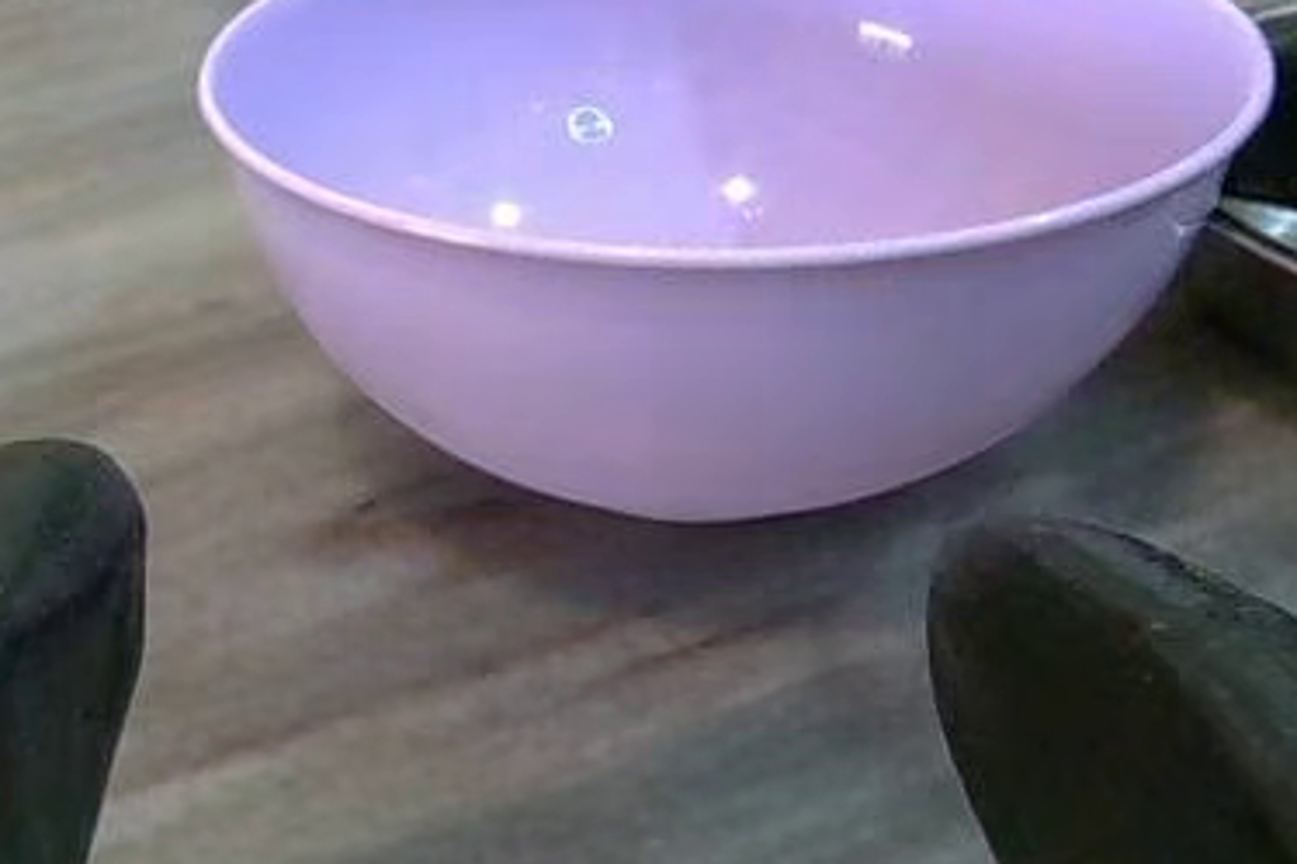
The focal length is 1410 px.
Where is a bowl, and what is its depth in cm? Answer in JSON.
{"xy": [695, 202], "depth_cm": 25.2}
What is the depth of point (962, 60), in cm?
22.9
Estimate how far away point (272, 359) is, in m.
0.256
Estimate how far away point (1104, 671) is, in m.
0.079
